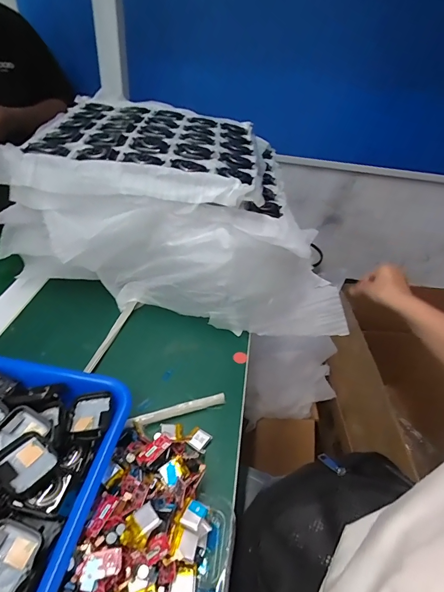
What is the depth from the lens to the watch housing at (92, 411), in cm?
30.3
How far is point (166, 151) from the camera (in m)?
0.437
